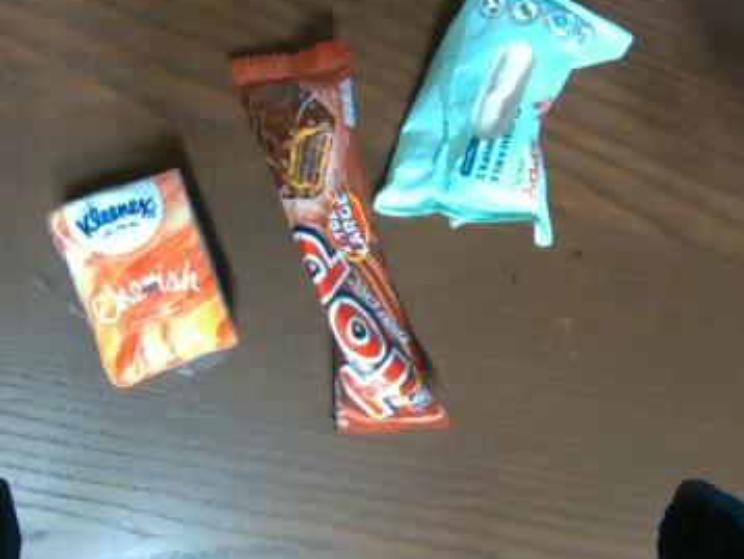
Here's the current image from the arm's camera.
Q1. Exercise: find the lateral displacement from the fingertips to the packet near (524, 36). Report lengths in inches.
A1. Roughly 3.1 inches right for the packet near (524, 36).

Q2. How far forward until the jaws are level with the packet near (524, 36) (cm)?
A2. Looks like 22.8 centimetres.

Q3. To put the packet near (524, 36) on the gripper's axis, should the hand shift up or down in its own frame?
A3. You'd move up.

